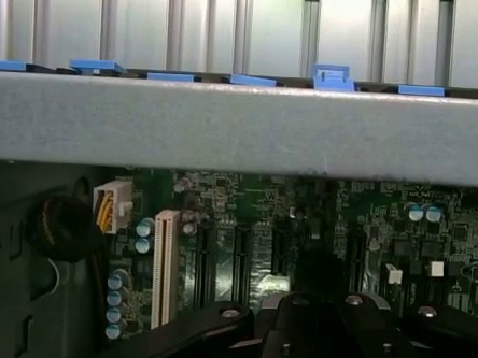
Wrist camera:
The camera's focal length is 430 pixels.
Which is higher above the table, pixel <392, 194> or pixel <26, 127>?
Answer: Pixel <26, 127>.
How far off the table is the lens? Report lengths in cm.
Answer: 25 cm.
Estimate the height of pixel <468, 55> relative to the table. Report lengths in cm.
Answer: 0 cm.
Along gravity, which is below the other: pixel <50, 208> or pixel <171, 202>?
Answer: Pixel <171, 202>.
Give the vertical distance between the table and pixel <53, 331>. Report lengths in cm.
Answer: 6 cm.
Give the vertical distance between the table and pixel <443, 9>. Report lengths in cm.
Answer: 0 cm.
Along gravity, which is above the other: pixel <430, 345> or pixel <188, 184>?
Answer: Pixel <430, 345>.
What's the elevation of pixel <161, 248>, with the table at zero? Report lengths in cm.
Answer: 3 cm.
